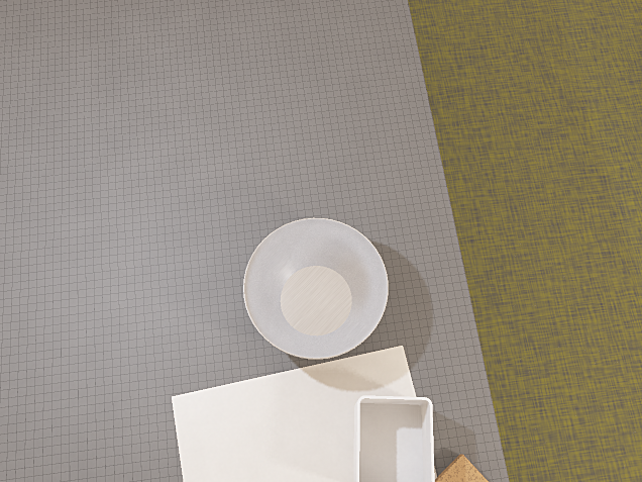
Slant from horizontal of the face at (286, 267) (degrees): 46
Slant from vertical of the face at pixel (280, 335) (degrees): 36
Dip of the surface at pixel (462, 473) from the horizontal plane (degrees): 0
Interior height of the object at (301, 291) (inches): 4
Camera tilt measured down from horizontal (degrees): 71
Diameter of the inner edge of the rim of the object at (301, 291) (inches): 8
